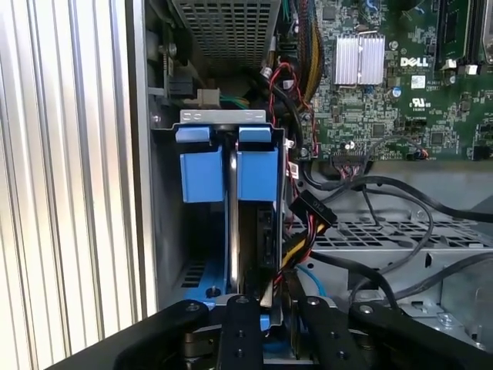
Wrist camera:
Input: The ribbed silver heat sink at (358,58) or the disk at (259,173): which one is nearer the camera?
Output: the disk
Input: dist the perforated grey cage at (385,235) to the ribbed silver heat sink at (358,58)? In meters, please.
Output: 0.161 meters
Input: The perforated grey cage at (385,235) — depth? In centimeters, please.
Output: 26.2 centimeters
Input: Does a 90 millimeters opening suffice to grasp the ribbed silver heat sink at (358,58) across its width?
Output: yes
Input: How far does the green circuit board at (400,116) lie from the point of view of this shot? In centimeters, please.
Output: 29.1 centimeters
